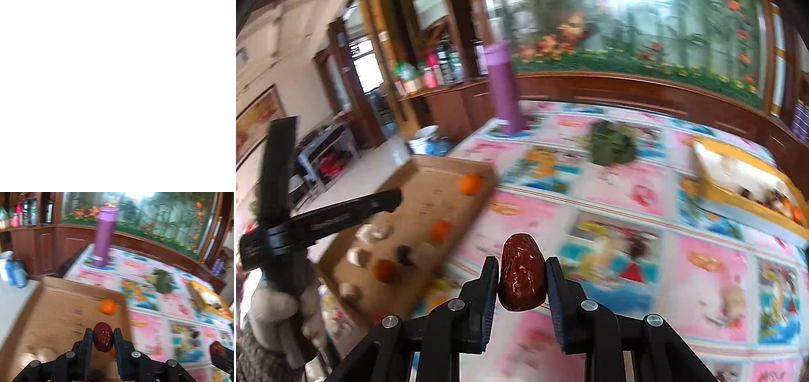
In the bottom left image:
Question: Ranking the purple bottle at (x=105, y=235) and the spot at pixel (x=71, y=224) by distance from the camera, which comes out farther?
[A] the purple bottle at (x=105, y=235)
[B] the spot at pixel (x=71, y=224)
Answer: [B] the spot at pixel (x=71, y=224)

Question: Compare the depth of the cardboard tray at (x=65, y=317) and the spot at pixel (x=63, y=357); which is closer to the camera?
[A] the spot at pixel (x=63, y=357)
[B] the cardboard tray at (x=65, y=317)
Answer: [A] the spot at pixel (x=63, y=357)

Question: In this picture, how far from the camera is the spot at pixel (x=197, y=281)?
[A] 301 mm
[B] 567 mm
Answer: [B] 567 mm

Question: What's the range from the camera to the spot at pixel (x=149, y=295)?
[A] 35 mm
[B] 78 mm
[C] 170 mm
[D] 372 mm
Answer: [D] 372 mm

